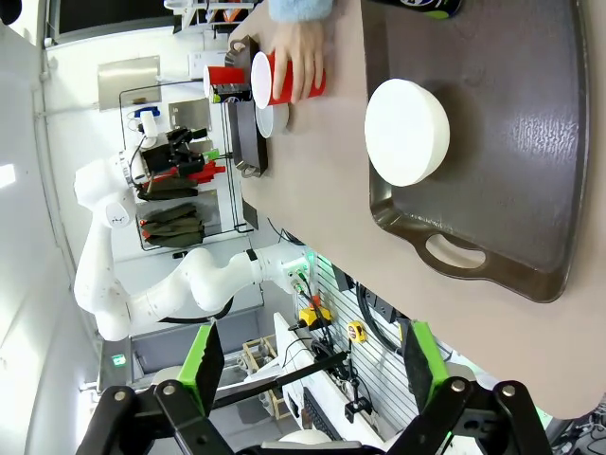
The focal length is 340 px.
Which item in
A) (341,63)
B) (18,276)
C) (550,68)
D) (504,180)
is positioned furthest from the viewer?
(18,276)

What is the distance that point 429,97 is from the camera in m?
0.299

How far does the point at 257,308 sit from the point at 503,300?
467.8 cm

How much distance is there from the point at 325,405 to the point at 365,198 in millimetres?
916

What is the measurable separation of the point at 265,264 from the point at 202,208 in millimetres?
3612

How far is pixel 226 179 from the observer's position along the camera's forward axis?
444.7 cm

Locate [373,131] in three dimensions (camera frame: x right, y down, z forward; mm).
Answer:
(75, -118, 376)

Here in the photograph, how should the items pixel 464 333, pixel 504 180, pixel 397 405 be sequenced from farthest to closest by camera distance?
pixel 397 405
pixel 464 333
pixel 504 180

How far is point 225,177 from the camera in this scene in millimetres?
4432

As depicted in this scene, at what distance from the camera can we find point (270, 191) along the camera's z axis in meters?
0.924

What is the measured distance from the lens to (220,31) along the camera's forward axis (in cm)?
313.3

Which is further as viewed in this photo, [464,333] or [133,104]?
[133,104]

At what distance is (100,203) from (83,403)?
11.857ft

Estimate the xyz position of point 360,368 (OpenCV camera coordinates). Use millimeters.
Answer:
(158, 400, 972)

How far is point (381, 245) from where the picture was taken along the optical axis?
512 millimetres

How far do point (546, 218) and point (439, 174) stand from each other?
0.140 metres

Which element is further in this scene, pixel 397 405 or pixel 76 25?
pixel 76 25

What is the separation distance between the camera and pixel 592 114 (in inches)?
7.40

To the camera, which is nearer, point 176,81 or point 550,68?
point 550,68

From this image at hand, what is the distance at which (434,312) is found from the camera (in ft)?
1.398

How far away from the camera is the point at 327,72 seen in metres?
0.536

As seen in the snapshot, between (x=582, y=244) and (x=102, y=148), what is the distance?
428.5 cm

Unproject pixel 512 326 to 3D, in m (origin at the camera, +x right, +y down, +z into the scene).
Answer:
(0.215, 0.096, 0.308)
